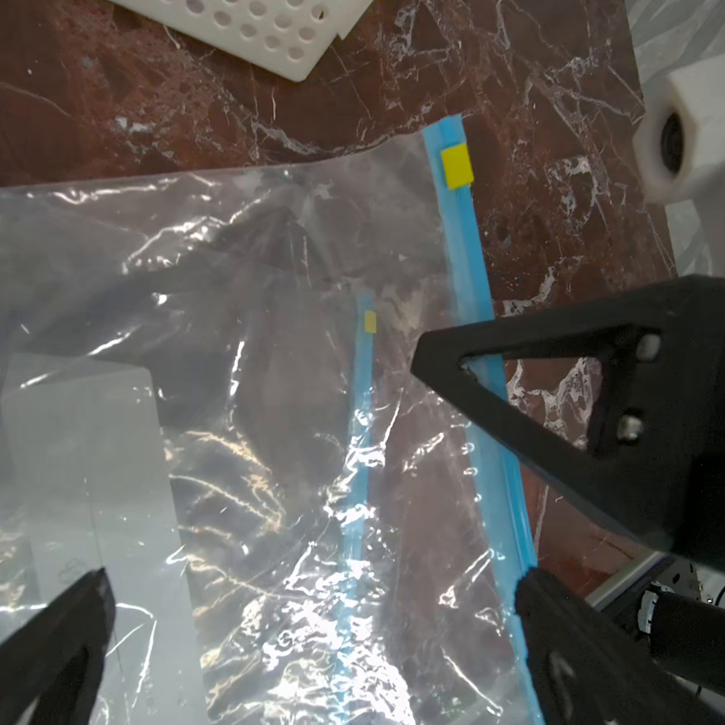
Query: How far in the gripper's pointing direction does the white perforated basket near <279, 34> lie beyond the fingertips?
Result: I'd say 24.5cm.
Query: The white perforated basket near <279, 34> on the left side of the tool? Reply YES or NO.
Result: YES.
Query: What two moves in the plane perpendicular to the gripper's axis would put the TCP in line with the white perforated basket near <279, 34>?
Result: Shift 2.2cm left and 14.3cm up.
